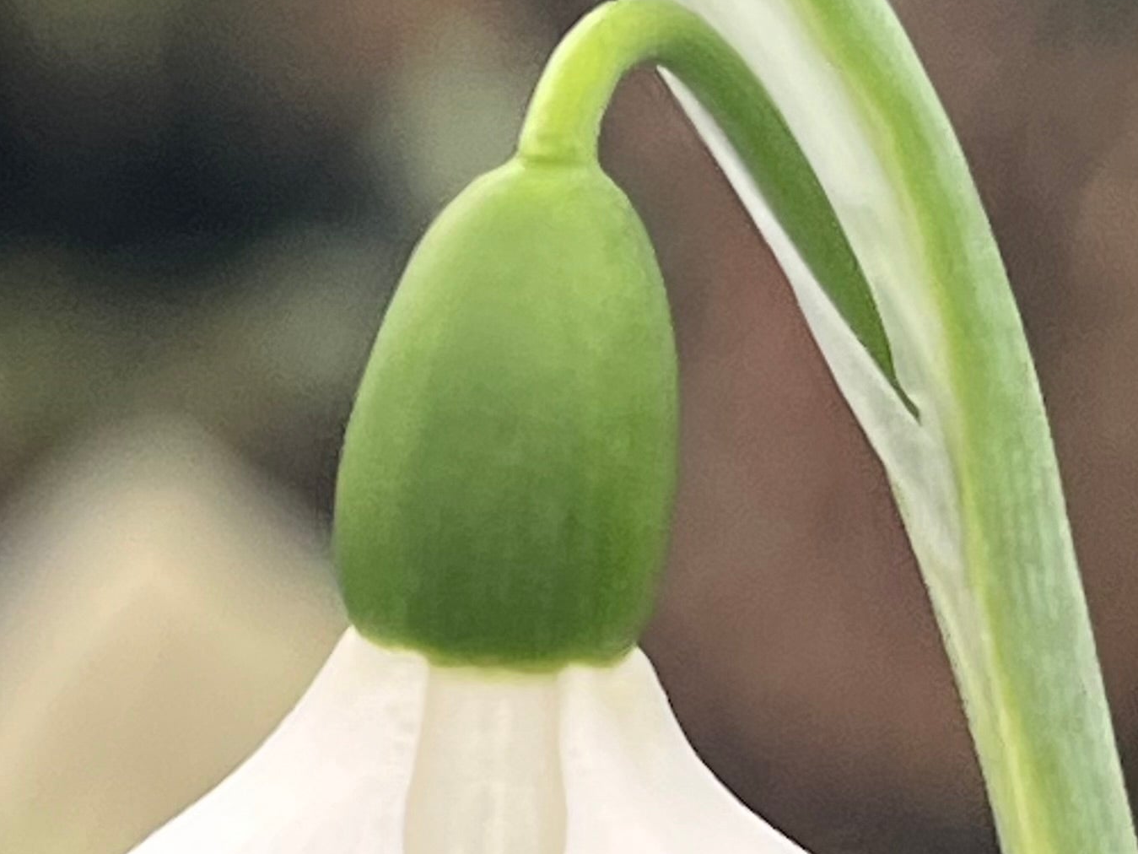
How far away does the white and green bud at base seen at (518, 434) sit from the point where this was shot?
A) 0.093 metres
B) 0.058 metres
A
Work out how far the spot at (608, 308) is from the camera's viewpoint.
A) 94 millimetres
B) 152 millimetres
A
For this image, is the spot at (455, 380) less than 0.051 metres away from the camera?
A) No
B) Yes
A
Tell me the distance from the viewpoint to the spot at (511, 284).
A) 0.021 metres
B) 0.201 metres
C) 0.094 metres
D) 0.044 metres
C
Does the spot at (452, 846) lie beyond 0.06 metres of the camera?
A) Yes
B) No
A
